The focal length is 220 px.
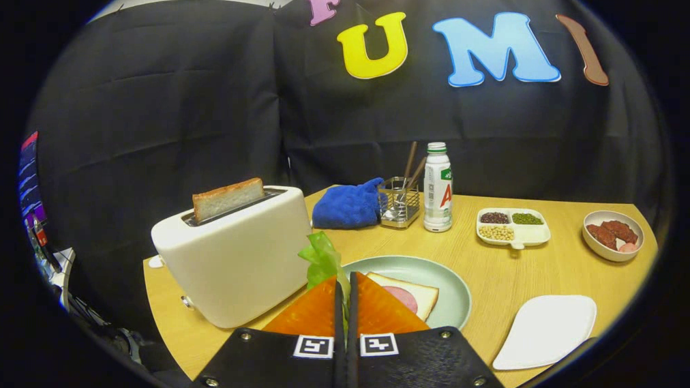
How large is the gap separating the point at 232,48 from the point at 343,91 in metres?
0.667

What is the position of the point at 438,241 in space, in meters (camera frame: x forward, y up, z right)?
(0.399, -0.107, 0.182)

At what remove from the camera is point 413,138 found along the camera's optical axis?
658 millimetres

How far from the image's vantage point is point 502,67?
391mm

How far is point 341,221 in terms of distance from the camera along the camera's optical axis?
0.510 meters

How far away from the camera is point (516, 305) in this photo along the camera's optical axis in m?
0.184

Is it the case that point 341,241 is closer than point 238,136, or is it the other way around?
point 341,241

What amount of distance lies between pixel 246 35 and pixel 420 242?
1.285 metres

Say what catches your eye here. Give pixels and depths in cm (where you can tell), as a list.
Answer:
- wooden table (498, 269): 26.8 cm
- leafy greens (322, 262)
- pale green plate (454, 289): 24.5 cm
- white toaster (239, 255): 22.5 cm
- white tray (546, 330)
- white bottle (438, 188): 40.6 cm

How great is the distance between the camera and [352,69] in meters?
0.699

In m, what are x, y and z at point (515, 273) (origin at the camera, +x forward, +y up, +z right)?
(0.243, -0.140, 0.258)

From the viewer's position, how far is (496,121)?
475mm

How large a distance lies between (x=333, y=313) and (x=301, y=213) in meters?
0.221

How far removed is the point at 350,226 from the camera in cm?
51.1

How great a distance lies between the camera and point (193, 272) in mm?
179

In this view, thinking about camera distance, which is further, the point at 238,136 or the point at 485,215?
the point at 238,136

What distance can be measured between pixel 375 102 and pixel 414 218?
46.8 cm

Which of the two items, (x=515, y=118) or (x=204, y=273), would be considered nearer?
(x=204, y=273)
